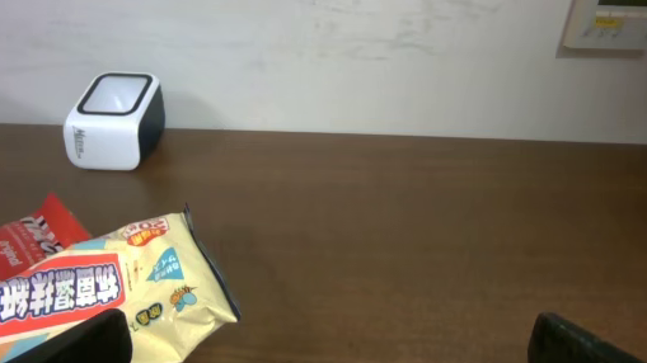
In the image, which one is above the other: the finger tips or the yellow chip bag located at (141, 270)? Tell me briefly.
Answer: The yellow chip bag located at (141, 270) appears above the finger tips in the image.
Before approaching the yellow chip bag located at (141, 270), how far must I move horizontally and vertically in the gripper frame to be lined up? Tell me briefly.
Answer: You'd move 13.3 cm left and 10.7 cm down.
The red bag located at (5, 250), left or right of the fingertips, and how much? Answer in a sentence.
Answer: Laterally, the red bag located at (5, 250) lies away from the gripper tips by 25.0 cm left.
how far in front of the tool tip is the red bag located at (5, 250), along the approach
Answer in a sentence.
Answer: The red bag located at (5, 250) lies ahead of the gripper tips, along the gripper axis, by 19.0 cm.
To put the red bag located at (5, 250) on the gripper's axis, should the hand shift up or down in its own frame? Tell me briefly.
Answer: It's down.
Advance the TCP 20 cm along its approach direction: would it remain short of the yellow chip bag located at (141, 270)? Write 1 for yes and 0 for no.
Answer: 0
